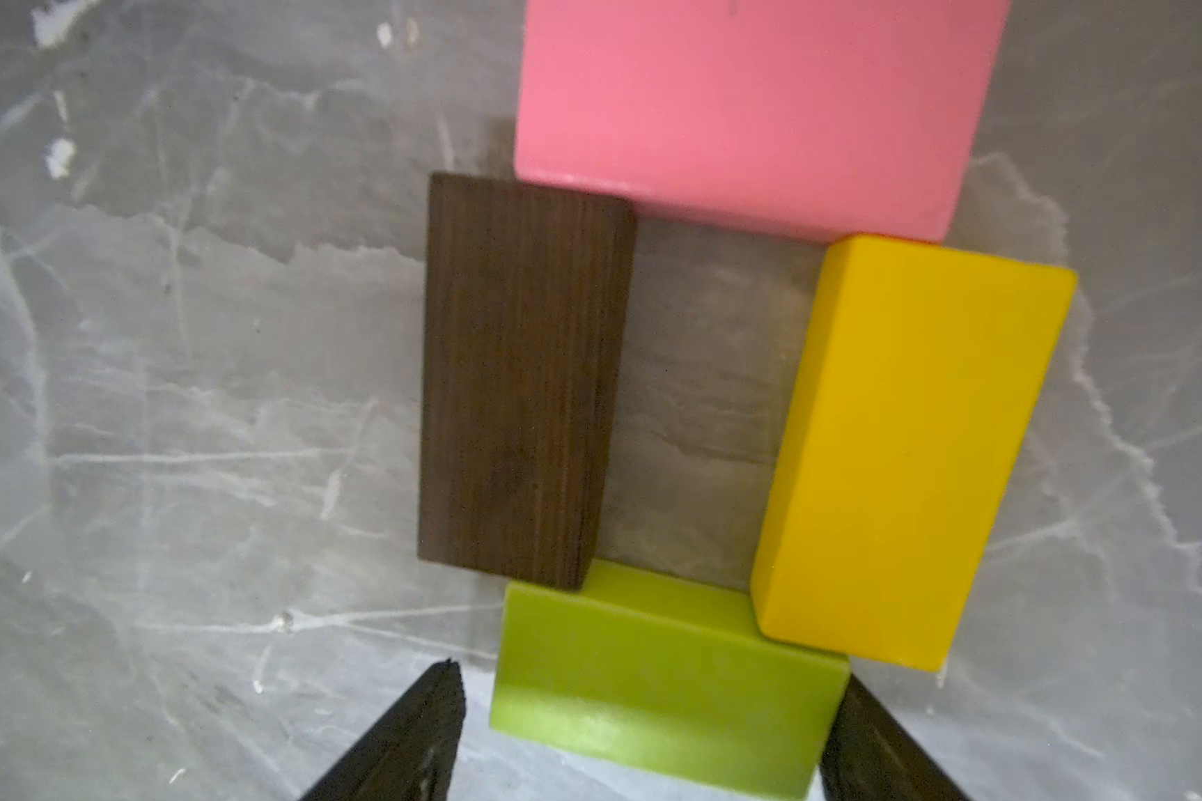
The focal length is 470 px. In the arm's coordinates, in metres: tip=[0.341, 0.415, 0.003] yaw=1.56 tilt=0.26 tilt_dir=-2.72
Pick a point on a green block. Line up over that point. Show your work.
Green block: at (660, 696)
Where the gripper would land: (629, 688)
Offset right in the image ≈ 0.007 m
Offset up in the image ≈ 0.012 m
Image right, in the arm's axes = (cos(yaw), sin(yaw)) = (cos(1.56), sin(1.56)) = (0.011, 1.000)
Image up, in the arm's axes = (-sin(yaw), cos(yaw)) = (-1.000, 0.011)
Move = offset right × image right + offset up × image up = 0.007 × (0.011, 1.000) + 0.012 × (-1.000, 0.011) = (-0.012, 0.007) m
Goal = tip + move = (0.341, 0.415) + (-0.012, 0.007) = (0.329, 0.422) m
Distance to move = √((-0.012)² + 0.007²) = 0.014 m
Lined up already (within 0.02 m)? 0.014 < 0.02, so yes
